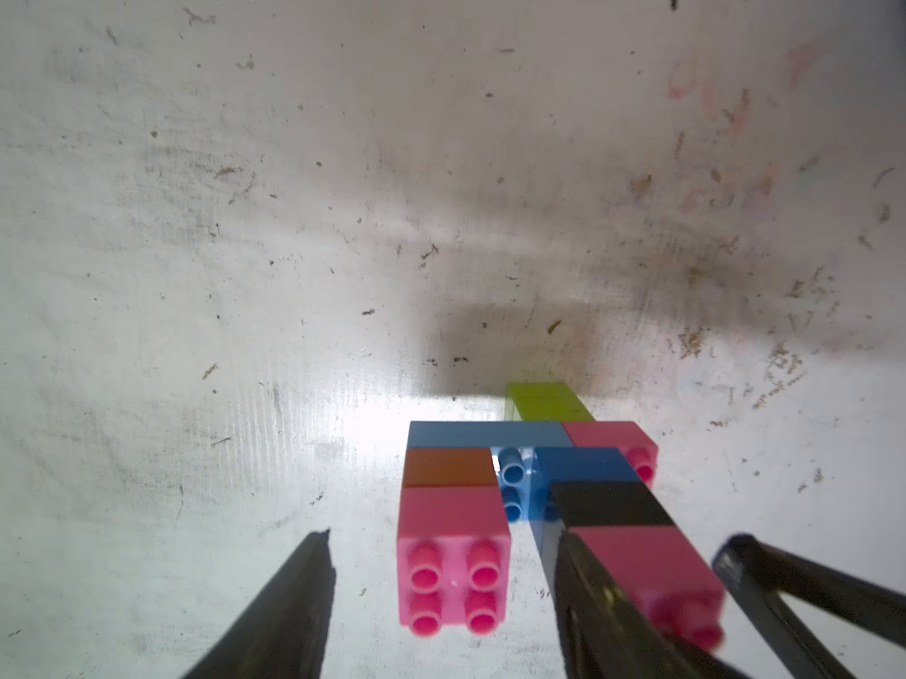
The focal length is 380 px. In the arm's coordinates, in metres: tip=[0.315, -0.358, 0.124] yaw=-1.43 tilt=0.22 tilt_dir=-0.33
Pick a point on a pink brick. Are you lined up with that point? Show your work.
Pink brick: pixel (452, 546)
Spot straight below the gripper: (439, 518)
Gap right in the image ≈ 0.002 m
Gap up in the image ≈ -0.004 m
Image right, in the arm's axes = (cos(yaw), sin(yaw)) = (cos(-1.43), sin(-1.43)) = (0.140, -0.990)
Image up, in the arm's axes = (-sin(yaw), cos(yaw)) = (0.990, 0.140)
Move = gap right × image right + gap up × image up = 0.002 × (0.140, -0.990) + (-0.004) × (0.990, 0.140) = (-0.004, -0.003) m
Goal = tip + move = (0.315, -0.358) + (-0.004, -0.003) = (0.311, -0.361) m
Length of the move = √((-0.004)² + (-0.003)²) = 0.005 m
Lined up (within 0.02 m)? 0.005 < 0.02, so yes
